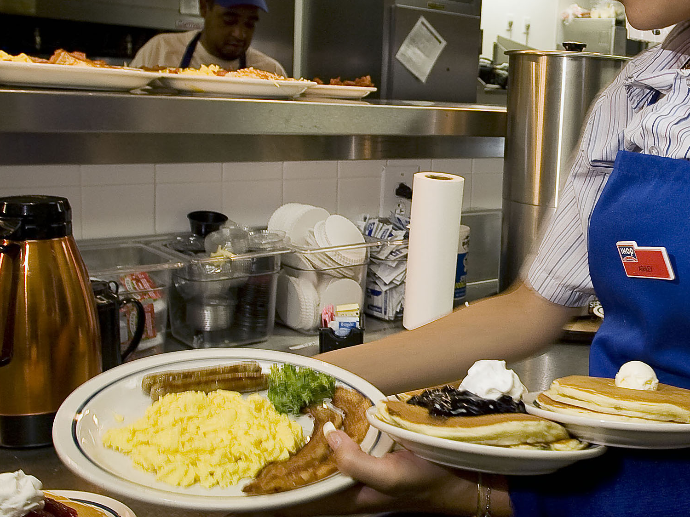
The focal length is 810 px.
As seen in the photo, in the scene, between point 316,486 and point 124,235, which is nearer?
point 316,486

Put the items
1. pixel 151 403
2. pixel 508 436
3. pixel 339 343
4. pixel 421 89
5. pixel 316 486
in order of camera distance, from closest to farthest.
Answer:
pixel 508 436 → pixel 316 486 → pixel 151 403 → pixel 339 343 → pixel 421 89

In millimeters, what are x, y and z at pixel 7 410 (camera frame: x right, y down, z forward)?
(-495, 221, 1234)

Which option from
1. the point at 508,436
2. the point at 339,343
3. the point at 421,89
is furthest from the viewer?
the point at 421,89

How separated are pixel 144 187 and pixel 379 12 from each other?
90cm

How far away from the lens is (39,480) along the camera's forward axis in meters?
1.06

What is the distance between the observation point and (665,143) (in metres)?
1.08

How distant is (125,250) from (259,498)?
1.05 metres

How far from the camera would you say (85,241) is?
1.83 metres

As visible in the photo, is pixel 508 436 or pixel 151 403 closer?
pixel 508 436

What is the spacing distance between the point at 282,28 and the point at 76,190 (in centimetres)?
131

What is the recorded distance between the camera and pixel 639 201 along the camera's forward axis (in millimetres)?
1049

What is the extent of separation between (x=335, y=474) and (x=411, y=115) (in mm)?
1013

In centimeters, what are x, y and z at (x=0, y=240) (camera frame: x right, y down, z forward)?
(-49, -3, 117)

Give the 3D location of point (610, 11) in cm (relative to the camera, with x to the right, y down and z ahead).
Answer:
(102, -95, 301)

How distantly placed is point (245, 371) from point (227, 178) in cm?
86

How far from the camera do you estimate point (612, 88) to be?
1.27 meters

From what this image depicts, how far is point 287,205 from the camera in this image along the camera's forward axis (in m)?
2.01

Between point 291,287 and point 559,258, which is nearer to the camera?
point 559,258

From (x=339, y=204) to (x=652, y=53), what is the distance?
116 centimetres

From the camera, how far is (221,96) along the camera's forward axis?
1.58 metres

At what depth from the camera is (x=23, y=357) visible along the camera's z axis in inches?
46.5

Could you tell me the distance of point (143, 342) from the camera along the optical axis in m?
1.67
